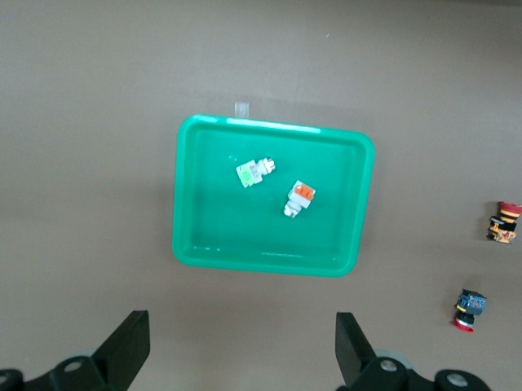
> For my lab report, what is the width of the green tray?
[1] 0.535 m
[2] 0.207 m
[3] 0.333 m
[3]
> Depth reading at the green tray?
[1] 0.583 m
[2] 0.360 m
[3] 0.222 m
[1]
